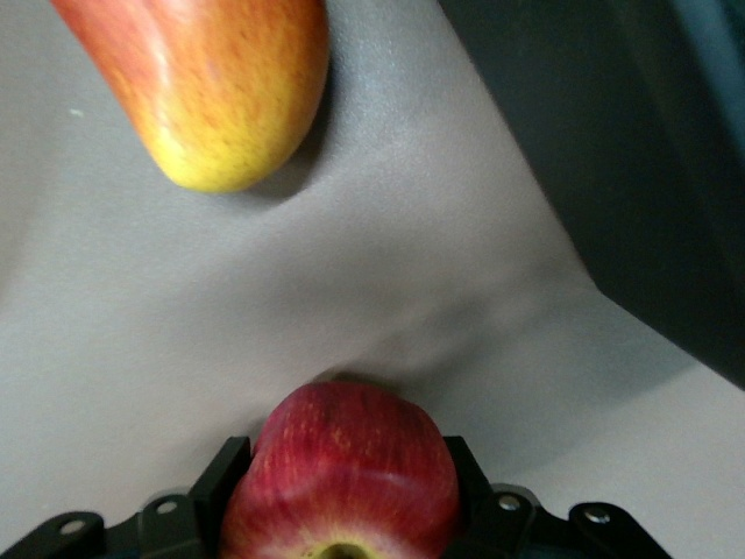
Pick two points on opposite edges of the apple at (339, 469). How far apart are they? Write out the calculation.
Actual span ≈ 5.5 cm
Endpoints: (248, 469), (454, 469)
Apparent span = 454 − 248 = 206 px
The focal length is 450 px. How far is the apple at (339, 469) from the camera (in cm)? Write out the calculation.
Distance from the camera = focal length × actual span ÷ apparent span = 450 × 5.5 ÷ 206 = 12.0 cm
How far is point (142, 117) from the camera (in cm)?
10.7
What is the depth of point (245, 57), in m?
0.099
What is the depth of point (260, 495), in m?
0.109
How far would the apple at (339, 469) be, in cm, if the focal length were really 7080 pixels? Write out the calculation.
Distance from the camera = focal length × actual span ÷ apparent span = 7080 × 5.5 ÷ 206 = 189.0 cm
